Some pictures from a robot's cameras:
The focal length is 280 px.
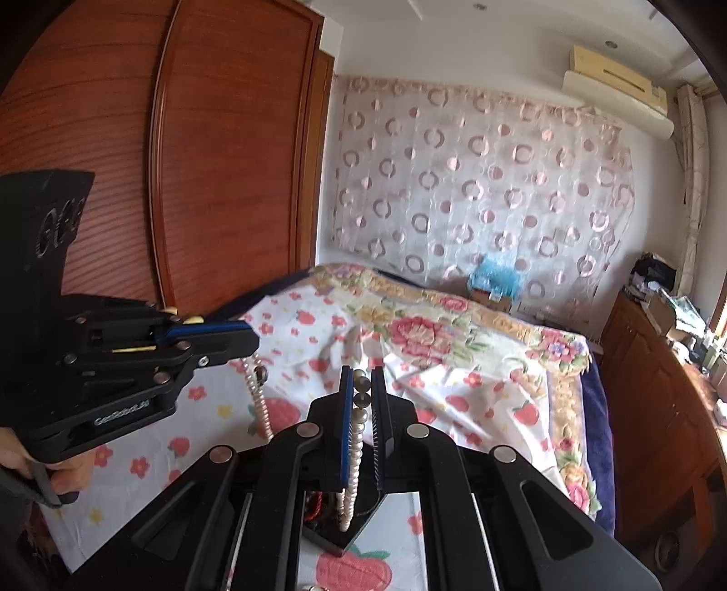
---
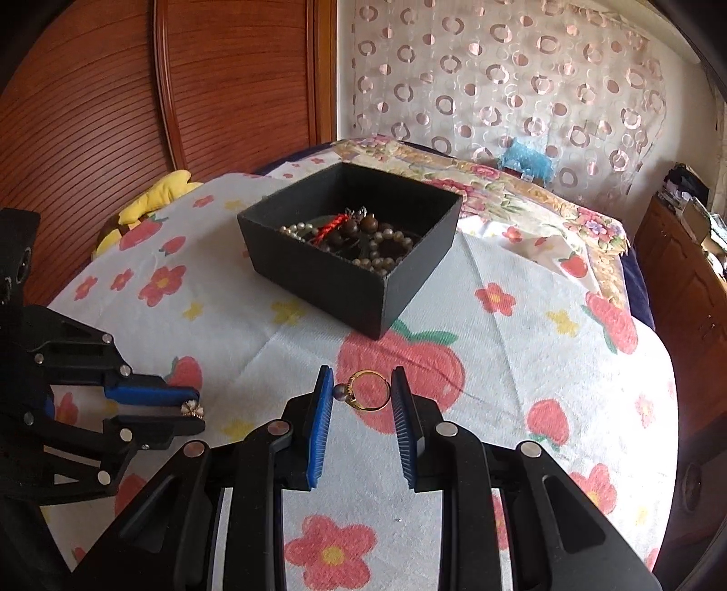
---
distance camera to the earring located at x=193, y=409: 5.3 inches
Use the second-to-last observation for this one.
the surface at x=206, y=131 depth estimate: 27.4 inches
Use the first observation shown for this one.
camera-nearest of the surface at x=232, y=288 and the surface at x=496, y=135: the surface at x=232, y=288
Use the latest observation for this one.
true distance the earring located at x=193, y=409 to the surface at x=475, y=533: 6.1 inches
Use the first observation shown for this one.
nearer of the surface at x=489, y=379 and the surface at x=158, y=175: the surface at x=158, y=175
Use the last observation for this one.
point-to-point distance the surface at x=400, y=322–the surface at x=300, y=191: 5.5 inches
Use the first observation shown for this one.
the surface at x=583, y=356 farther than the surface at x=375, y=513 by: 27.0 inches
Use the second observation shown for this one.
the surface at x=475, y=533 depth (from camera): 1.6 inches
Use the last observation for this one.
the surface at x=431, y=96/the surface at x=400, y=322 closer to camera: the surface at x=400, y=322
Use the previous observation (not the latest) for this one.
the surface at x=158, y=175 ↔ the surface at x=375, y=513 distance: 38.0 inches
